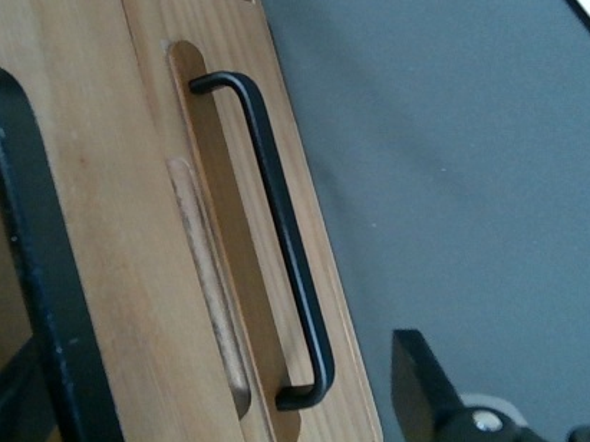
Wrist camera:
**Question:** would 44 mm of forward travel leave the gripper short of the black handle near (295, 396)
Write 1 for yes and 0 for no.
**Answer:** 1

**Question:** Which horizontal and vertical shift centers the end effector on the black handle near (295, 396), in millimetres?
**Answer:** Right: 28 mm, then down: 83 mm.

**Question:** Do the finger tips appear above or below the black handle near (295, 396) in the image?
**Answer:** Above.

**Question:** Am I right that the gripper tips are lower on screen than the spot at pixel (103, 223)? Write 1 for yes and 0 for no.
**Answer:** 1.

